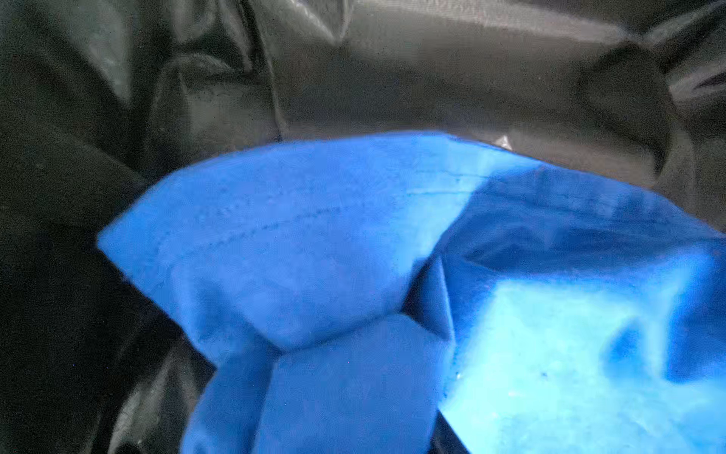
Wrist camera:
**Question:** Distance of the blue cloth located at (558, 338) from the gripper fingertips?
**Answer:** The fingertips are 71 millimetres from the blue cloth located at (558, 338).

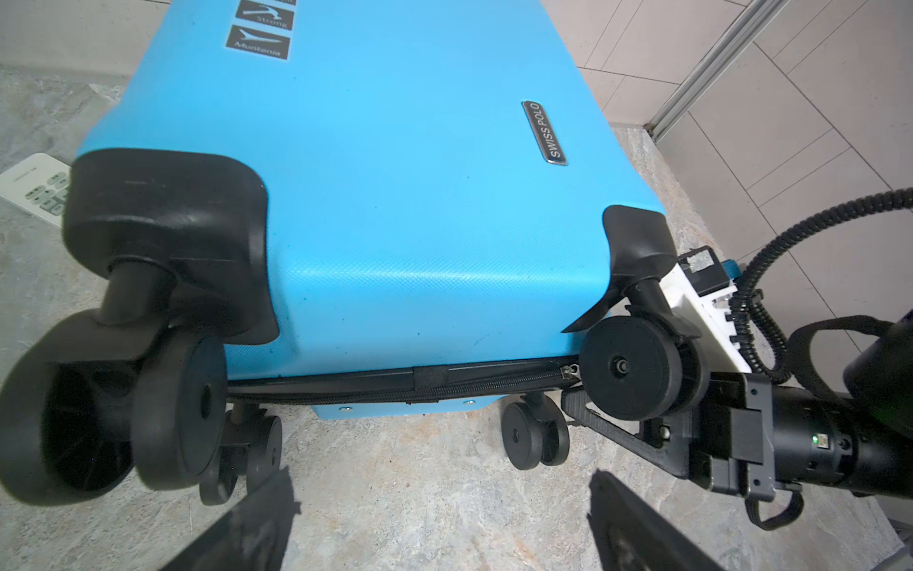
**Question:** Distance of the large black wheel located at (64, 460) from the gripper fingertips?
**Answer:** The fingertips are 125 millimetres from the large black wheel located at (64, 460).

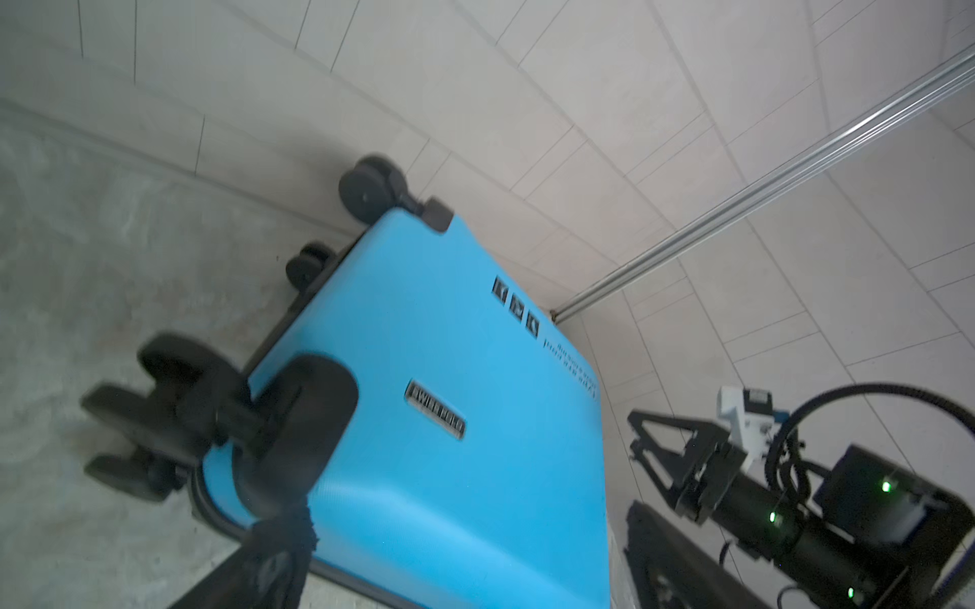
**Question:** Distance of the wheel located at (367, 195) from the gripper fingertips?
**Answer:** The fingertips are 319 millimetres from the wheel located at (367, 195).

